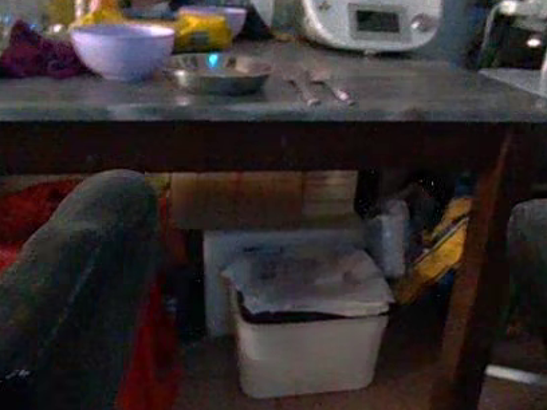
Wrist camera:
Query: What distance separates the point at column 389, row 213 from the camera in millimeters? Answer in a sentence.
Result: From the lens, the point at column 389, row 213 is about 1203 millimetres away.
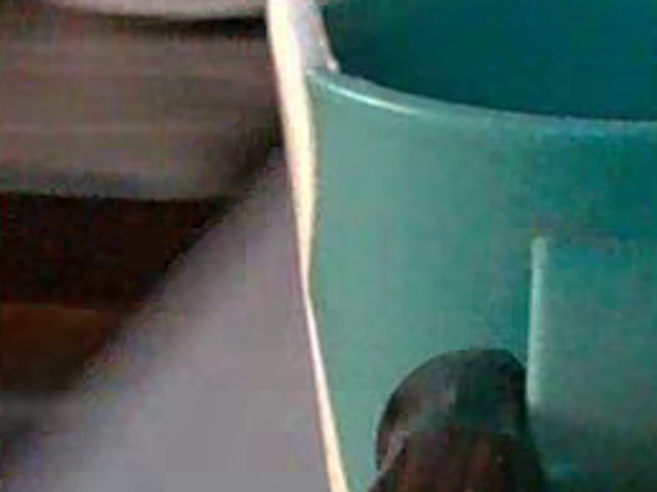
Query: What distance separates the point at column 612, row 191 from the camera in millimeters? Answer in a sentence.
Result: From the lens, the point at column 612, row 191 is about 90 millimetres away.
